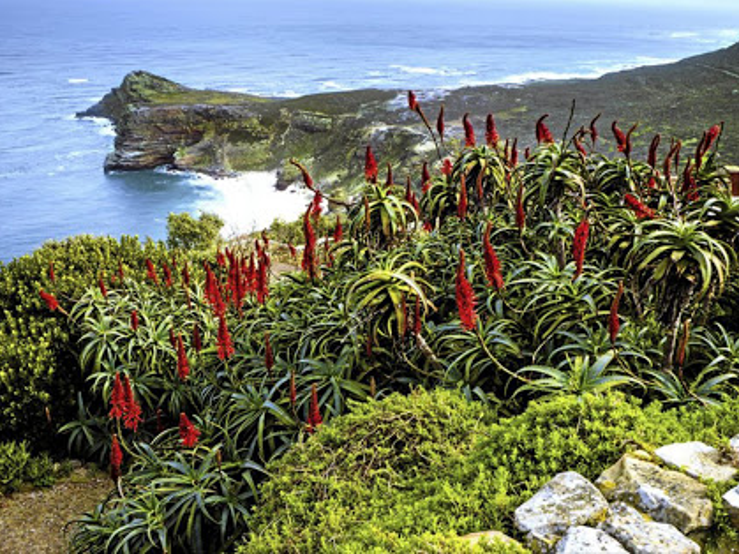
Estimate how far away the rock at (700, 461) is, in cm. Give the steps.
Edges: (662, 445), (733, 478)
Actual size ~ 34.3 cm
Size in the image = sqrt((733 - 662)**2 + (478 - 445)**2) = 78 px
Focal length ~ 630 px
Depth = focal length * actual size / size in the image = 630 * 34.3 / 78 = 277.0 cm
